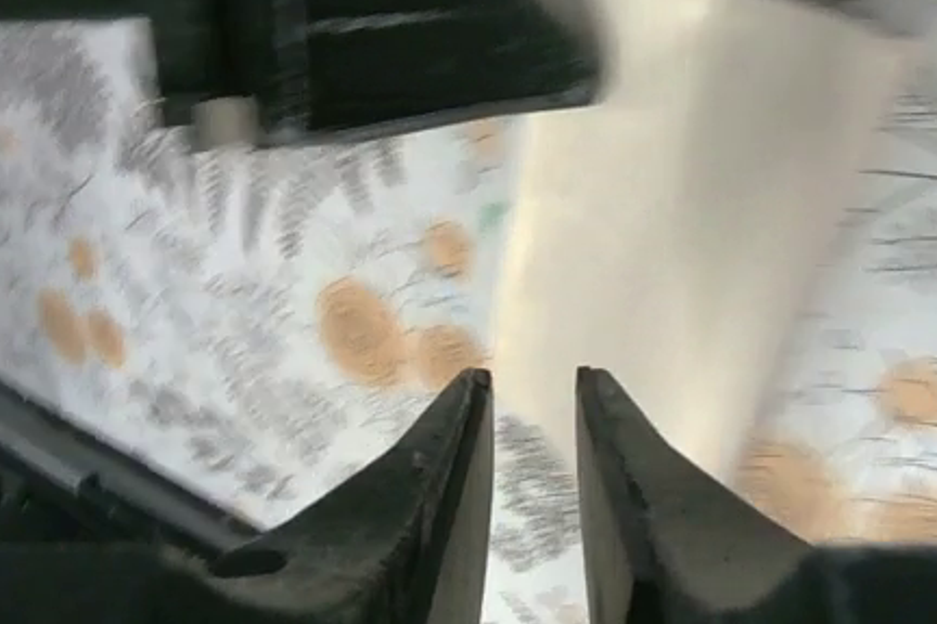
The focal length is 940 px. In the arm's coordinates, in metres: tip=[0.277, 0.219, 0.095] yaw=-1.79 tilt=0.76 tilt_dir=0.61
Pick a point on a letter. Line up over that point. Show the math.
Letter: at (695, 213)
Spot straight below the gripper: (766, 229)
Gap right in the picture ≈ -0.018 m
Gap up in the picture ≈ 0.000 m
Picture right, in the arm's axes = (cos(yaw), sin(yaw)) = (cos(-1.79), sin(-1.79)) = (-0.217, -0.976)
Picture up, in the arm's axes = (-sin(yaw), cos(yaw)) = (0.976, -0.217)
Move = gap right × picture right + gap up × picture up = -0.018 × (-0.217, -0.976) + 0.000 × (0.976, -0.217) = (0.004, 0.018) m
Goal = tip + move = (0.277, 0.219) + (0.004, 0.018) = (0.281, 0.237) m
Distance to move = √(0.004² + 0.018²) = 0.018 m
Lined up before moving (within 0.02 m)? 0.018 < 0.02, so yes
